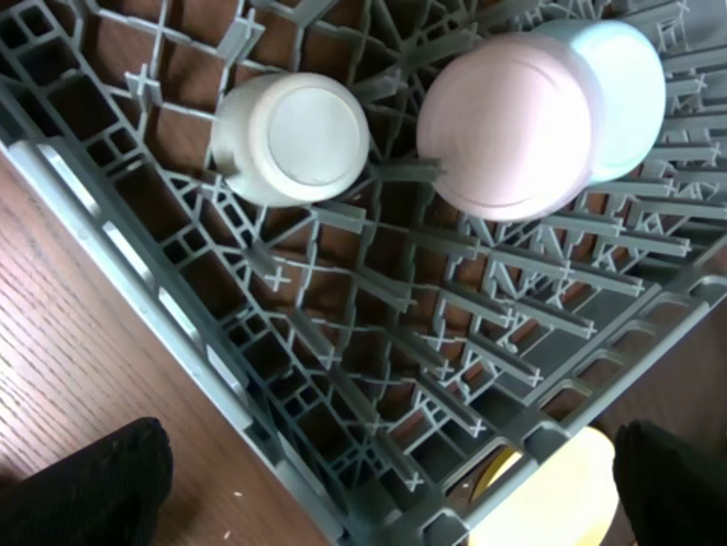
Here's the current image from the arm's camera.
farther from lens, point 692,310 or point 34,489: point 692,310
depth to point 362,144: 241 mm
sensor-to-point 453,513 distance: 261 mm
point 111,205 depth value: 253 mm
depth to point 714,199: 475 mm
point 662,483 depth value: 74 mm
